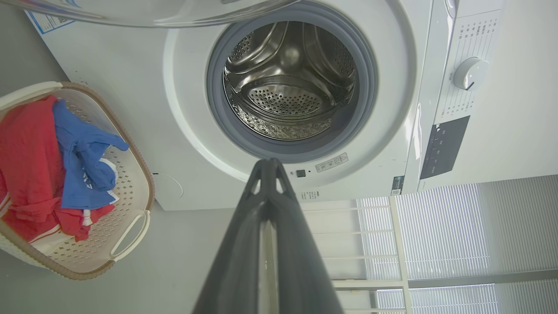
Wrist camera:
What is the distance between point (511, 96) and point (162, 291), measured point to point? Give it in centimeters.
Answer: Roughly 106.4 cm in a straight line.
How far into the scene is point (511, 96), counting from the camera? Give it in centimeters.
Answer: Depth: 42.3 cm.
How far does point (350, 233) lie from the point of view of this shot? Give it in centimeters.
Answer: It's 190.0 cm away.
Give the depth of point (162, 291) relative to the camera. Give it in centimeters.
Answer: It's roughly 67.2 cm from the lens.
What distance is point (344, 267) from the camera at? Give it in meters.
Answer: Looks like 1.893 m.
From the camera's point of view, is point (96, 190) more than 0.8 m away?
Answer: no
